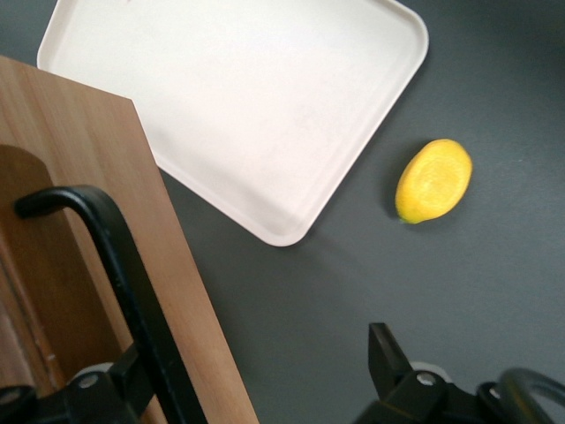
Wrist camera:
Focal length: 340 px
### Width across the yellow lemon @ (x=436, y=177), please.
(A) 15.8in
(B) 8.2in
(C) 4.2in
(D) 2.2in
(D) 2.2in

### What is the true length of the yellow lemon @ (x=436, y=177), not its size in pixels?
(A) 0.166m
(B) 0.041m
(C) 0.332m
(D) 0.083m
(D) 0.083m

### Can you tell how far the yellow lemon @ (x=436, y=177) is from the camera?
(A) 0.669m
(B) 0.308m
(B) 0.308m

